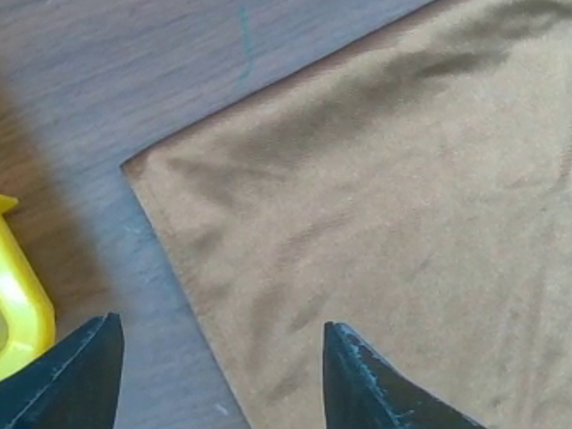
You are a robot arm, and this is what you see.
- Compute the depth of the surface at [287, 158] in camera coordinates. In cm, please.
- About 27.1 cm
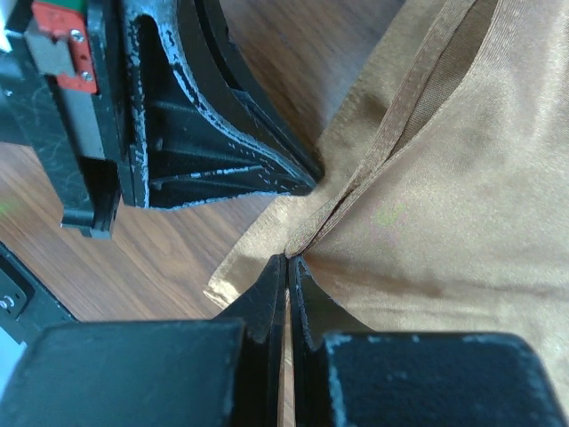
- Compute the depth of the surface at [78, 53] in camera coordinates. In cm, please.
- About 6.9 cm
